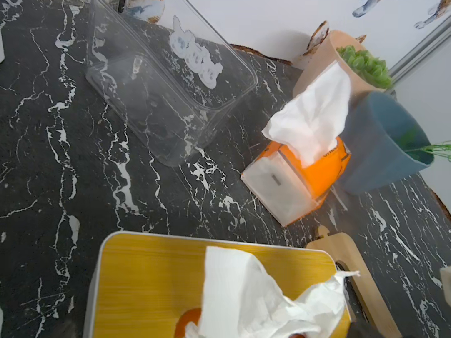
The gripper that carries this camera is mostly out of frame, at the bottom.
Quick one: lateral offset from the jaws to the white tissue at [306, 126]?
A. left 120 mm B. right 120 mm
B.
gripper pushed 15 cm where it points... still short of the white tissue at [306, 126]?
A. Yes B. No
A.
